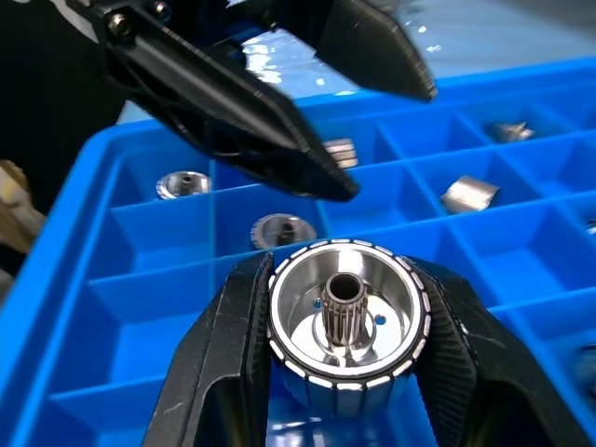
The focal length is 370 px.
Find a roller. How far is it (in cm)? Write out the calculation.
Location: (344, 321)
Edges: (349, 240), (349, 416)
Size in pixels = 416 - 240 = 176 px
Real size: about 3.8 cm
Depth = focal length * real size / size in pixels = 370 * 3.8 / 176 = 8.0 cm
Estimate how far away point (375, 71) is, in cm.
13.3
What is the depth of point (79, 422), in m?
0.117
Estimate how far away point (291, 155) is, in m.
0.088
